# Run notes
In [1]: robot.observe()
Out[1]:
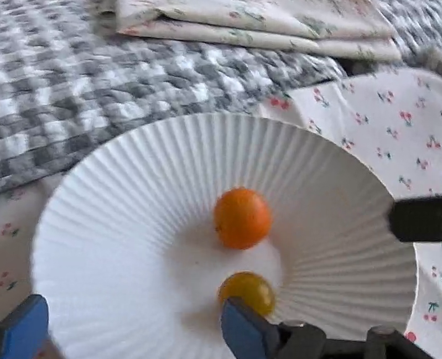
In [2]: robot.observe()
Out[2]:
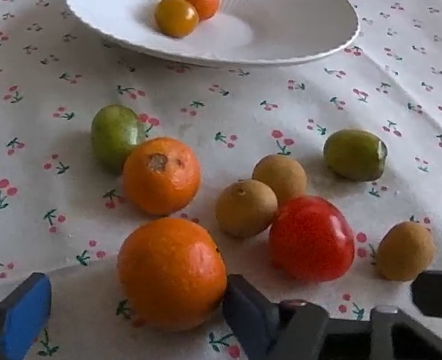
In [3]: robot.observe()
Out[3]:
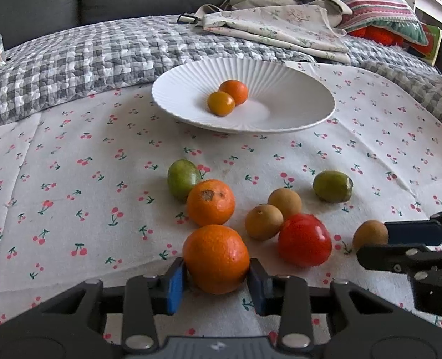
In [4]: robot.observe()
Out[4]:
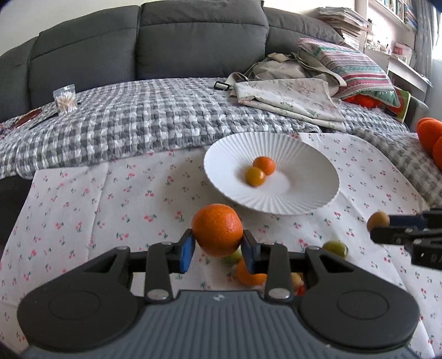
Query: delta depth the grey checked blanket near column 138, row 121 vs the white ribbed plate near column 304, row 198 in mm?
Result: about 105 millimeters
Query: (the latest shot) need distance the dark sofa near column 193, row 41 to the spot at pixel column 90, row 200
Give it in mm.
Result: about 755 millimeters
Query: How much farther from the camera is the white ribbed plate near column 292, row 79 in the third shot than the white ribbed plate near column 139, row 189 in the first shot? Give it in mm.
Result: 83 millimeters
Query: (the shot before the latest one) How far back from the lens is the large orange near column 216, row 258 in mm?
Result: about 126 millimeters
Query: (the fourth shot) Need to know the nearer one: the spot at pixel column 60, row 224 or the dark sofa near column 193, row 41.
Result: the spot at pixel column 60, row 224
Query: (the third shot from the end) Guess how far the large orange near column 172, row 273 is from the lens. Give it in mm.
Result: about 132 millimeters
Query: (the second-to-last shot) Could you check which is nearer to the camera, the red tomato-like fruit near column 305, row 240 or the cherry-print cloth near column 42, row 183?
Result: the red tomato-like fruit
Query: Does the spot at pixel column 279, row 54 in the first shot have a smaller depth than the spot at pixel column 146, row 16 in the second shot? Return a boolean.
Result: false
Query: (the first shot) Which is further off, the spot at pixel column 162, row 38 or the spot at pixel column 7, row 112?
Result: the spot at pixel column 162, row 38
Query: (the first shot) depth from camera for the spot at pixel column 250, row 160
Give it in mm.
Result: about 282 millimeters
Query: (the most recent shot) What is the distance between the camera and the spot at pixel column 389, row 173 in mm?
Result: about 330 millimeters
